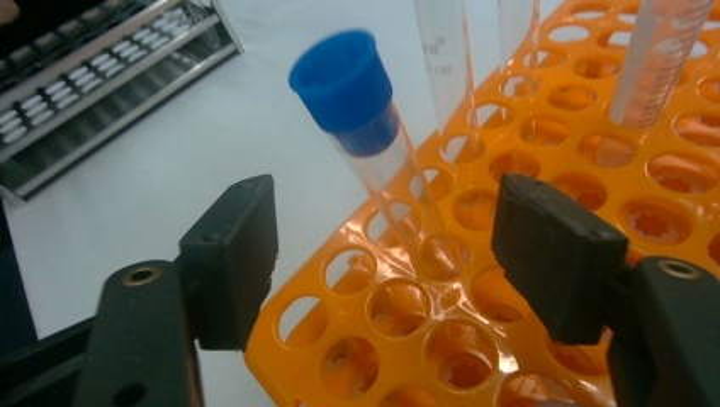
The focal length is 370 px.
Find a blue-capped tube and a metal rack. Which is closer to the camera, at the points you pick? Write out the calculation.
Blue-capped tube: at (340, 85), depth ≈ 5.7 cm
Metal rack: at (90, 75), depth ≈ 30.3 cm
Depths: 5.7 < 30.3
Closer: blue-capped tube
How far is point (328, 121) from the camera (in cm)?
6.3
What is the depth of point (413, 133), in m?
0.23
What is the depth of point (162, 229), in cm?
24.1
